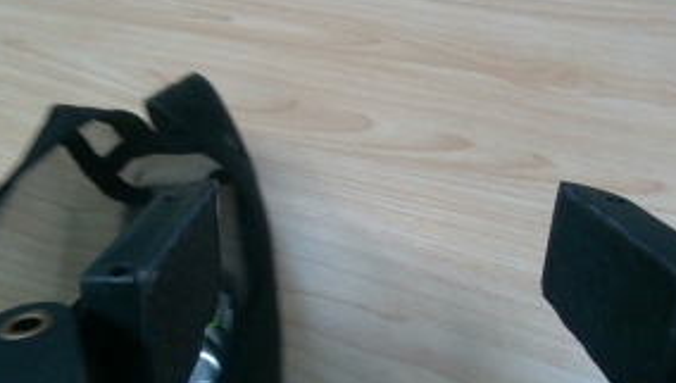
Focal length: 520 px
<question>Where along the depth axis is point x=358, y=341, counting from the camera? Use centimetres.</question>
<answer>20 cm.</answer>
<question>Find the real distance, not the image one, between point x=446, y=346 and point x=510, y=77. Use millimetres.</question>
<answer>152 mm.</answer>
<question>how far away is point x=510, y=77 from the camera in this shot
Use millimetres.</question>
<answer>274 mm.</answer>
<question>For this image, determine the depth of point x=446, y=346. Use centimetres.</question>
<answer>19 cm.</answer>
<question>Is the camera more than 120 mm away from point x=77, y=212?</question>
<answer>Yes.</answer>
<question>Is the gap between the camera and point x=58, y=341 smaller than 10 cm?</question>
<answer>Yes.</answer>
